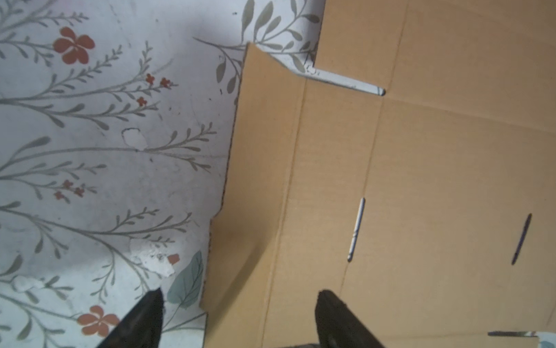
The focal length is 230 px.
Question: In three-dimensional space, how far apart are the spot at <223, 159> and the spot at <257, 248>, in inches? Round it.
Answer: They're about 2 inches apart.

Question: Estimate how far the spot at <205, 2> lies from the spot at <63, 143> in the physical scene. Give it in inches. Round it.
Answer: Straight line: 3 inches.

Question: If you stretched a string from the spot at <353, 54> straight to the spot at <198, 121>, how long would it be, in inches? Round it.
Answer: 3 inches

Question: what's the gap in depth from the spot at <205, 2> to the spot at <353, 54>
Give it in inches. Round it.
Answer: About 1 inch further away.

